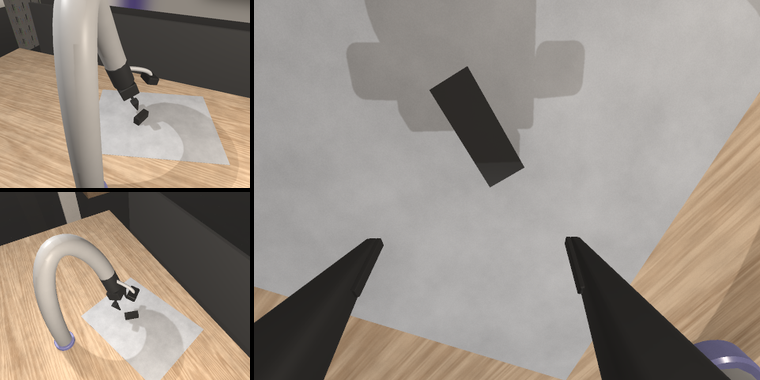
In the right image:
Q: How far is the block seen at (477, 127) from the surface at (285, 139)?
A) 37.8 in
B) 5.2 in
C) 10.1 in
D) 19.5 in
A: B)
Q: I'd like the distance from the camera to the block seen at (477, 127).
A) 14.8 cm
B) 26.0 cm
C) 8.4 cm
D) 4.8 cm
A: A)
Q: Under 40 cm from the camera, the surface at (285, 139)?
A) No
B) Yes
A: B)
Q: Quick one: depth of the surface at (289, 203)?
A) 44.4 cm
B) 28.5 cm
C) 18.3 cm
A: C)
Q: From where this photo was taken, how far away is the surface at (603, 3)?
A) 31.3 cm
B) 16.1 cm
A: B)
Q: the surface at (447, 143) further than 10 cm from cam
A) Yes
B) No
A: A)
